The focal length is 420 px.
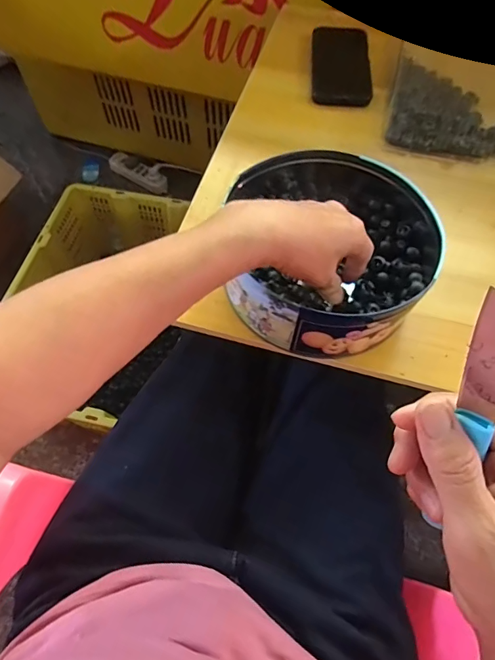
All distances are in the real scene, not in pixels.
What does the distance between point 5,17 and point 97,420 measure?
1.020 metres

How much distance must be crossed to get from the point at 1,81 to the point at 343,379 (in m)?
1.470

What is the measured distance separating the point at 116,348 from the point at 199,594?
0.222m

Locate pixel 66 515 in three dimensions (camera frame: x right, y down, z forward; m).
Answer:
(-0.187, 0.192, 0.439)

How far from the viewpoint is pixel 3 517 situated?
37.3 cm

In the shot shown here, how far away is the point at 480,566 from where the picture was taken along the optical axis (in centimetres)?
19.2

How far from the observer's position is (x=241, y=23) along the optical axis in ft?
2.518

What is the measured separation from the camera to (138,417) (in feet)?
1.660

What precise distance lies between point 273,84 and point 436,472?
1.780ft

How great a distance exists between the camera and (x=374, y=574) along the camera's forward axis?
397 mm

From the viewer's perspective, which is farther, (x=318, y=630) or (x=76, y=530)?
(x=76, y=530)

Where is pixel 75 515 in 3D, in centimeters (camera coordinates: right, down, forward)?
(-17.5, 19.0, 43.2)

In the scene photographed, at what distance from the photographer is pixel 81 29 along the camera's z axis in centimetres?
109.8

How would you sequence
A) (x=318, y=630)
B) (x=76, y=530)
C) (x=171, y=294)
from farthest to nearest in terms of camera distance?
(x=76, y=530)
(x=318, y=630)
(x=171, y=294)

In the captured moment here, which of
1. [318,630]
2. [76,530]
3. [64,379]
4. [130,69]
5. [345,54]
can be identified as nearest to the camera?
[64,379]

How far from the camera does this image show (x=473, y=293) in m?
0.427

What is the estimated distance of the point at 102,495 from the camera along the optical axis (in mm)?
438

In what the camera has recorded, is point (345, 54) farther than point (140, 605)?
Yes

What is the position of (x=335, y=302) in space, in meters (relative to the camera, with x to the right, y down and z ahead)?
(0.082, -0.025, 0.392)

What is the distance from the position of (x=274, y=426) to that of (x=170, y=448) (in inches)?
5.05

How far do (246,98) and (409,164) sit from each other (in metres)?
0.228

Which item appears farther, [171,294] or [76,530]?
[76,530]

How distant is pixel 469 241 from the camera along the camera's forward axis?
0.460 m
